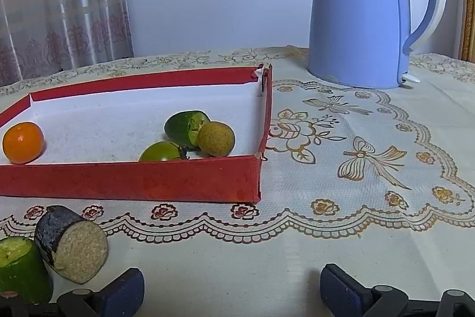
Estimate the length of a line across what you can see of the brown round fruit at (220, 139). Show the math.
Physical span ≈ 2.9 cm
Opposite edges: (197, 139), (235, 139)
Apparent span = 235 - 197 = 38 px
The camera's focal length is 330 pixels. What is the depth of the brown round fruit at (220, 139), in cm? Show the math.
Distance from the camera = focal length * physical span / apparent span = 330 * 2.9 / 38 = 25.2 cm
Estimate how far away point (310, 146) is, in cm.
26.7
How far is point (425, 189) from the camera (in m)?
0.211
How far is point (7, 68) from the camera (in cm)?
81.9
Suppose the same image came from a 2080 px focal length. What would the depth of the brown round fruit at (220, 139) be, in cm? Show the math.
Distance from the camera = focal length * physical span / apparent span = 2080 * 2.9 / 38 = 158.7 cm
